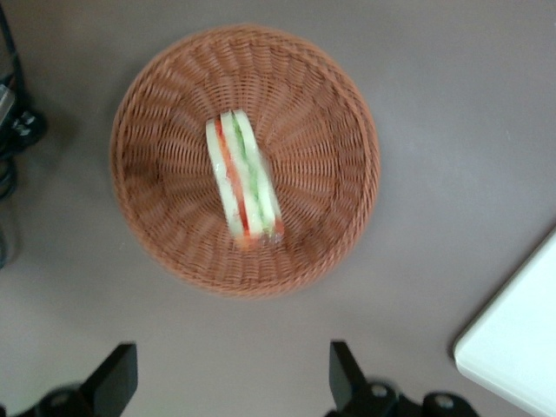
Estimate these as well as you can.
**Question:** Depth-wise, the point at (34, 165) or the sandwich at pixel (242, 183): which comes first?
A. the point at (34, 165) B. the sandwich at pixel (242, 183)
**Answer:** B

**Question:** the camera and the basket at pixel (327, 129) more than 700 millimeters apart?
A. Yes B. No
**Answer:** B

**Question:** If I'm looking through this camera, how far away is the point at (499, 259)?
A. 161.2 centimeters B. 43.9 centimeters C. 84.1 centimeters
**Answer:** B

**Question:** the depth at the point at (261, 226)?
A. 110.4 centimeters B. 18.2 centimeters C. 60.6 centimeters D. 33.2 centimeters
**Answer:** D

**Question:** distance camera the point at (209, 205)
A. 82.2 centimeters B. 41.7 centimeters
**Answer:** B

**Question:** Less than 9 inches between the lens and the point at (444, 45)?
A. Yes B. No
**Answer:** B

